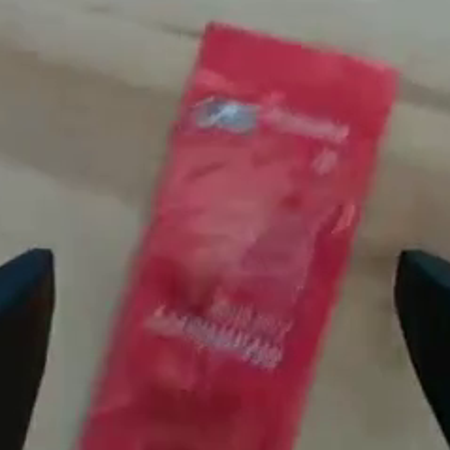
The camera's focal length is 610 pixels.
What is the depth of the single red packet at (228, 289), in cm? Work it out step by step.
True size ≈ 4.6 cm
Edge pixels: (135, 262), (328, 319)
Size in the image = sqrt((328 - 135)^2 + (319 - 262)^2) = 201 px
Depth = focal length * true size / size in the image = 610 * 4.6 / 201 = 14.0 cm
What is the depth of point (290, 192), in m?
0.142
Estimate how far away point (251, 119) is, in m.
0.145
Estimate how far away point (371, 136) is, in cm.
14.1
